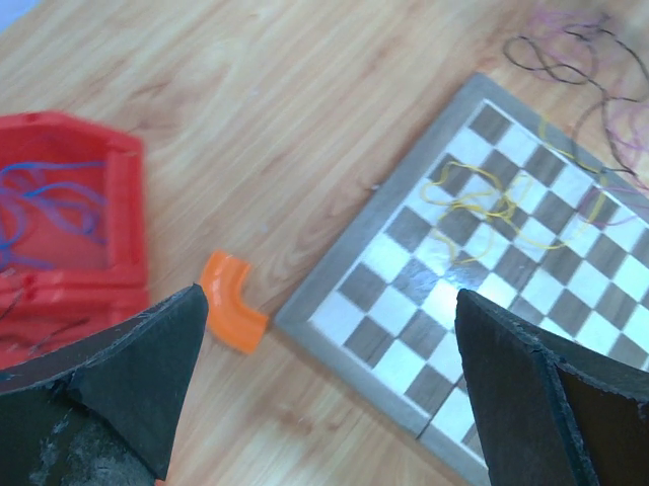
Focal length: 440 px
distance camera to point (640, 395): 6.5 centimetres
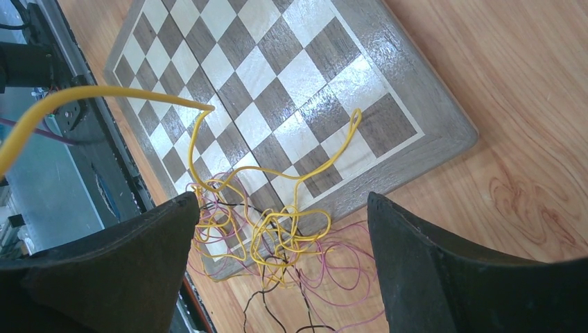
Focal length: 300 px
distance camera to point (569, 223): 16.8 centimetres
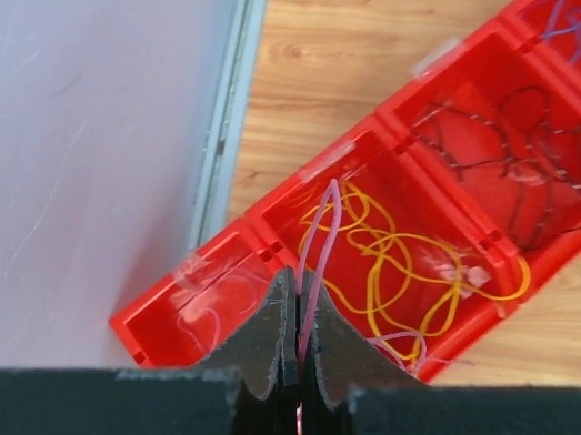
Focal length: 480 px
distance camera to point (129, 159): 33.4 centimetres
